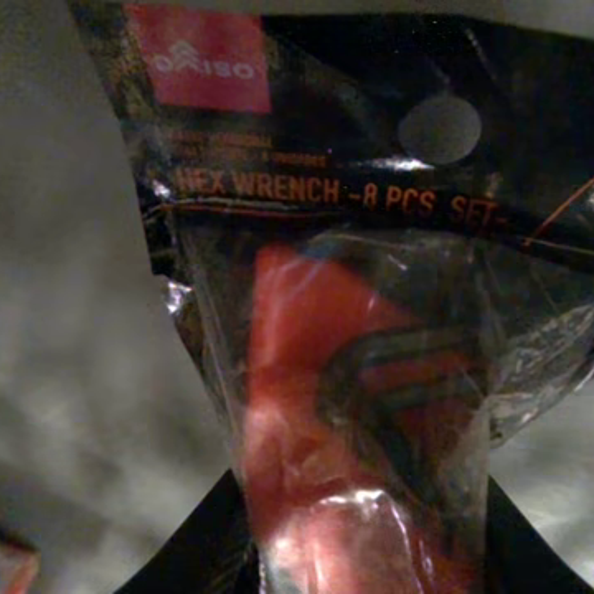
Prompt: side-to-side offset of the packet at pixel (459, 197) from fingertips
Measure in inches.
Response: 0.7 to the right

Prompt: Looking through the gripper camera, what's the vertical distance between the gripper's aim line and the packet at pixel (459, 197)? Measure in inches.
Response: 1.8 up

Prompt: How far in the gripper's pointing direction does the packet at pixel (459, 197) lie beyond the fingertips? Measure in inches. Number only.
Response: 0.8

